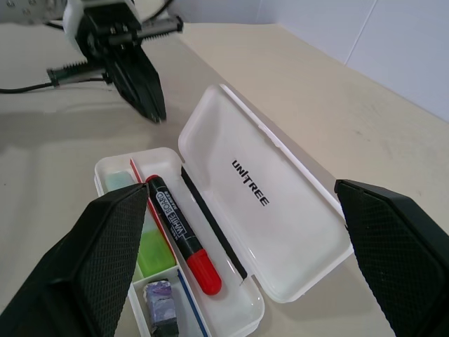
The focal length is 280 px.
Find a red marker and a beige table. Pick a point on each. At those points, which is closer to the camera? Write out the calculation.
Red marker: at (181, 235), depth ≈ 22.4 cm
Beige table: at (365, 106), depth ≈ 50.2 cm
Compare the depths: 22.4 < 50.2
Answer: red marker
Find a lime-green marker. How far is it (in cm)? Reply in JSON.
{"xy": [156, 251], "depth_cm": 20.6}
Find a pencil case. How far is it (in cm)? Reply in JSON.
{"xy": [231, 232], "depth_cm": 23.5}
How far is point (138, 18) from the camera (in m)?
0.222
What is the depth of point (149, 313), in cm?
18.7
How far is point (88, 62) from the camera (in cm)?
23.2
